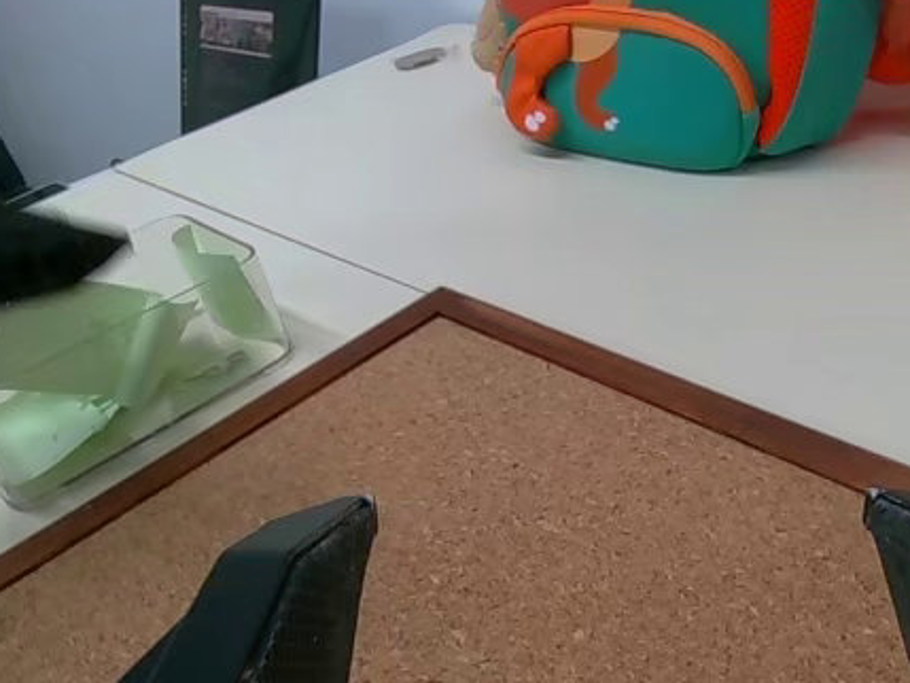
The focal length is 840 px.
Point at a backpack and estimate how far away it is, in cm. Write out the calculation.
Pixel: (660, 51)
Edge pixels: (503, 54), (872, 54)
Size in the image = 872 - 503 = 369 px
Physical size: about 21.6 cm
Distance from the camera = focal length * physical size / size in the image = 840 * 21.6 / 369 = 49.2 cm
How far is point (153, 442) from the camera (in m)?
0.35
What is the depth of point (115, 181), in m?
0.66
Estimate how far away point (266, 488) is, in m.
0.31
